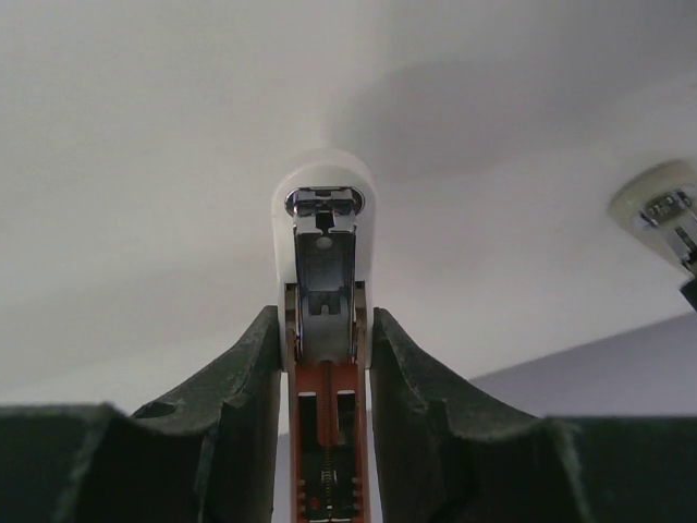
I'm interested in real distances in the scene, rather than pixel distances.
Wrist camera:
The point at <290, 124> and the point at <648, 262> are 24.0 cm apart.
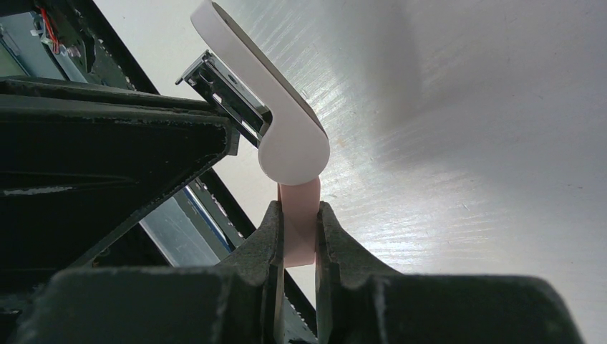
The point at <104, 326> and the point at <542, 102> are 11.9 cm apart.
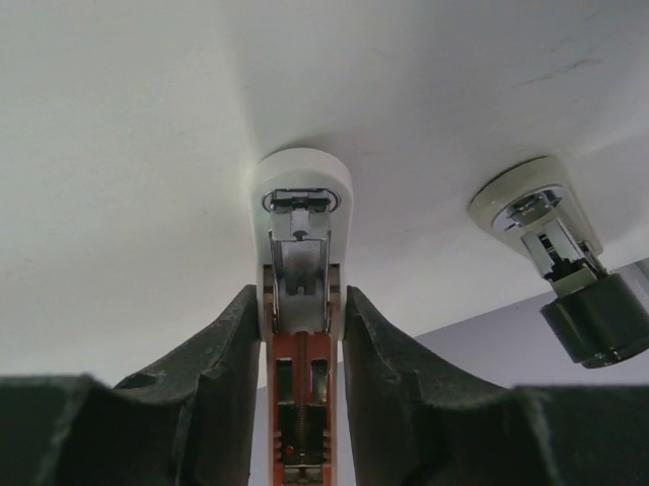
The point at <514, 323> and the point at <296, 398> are 31.5 cm apart.
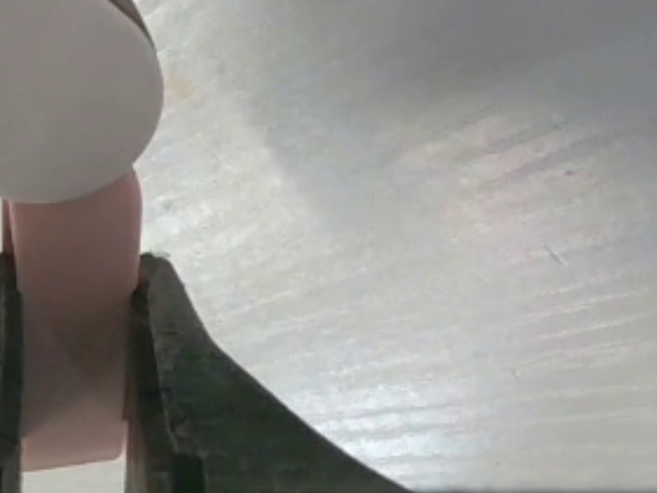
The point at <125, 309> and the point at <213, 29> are 5.6 cm apart.
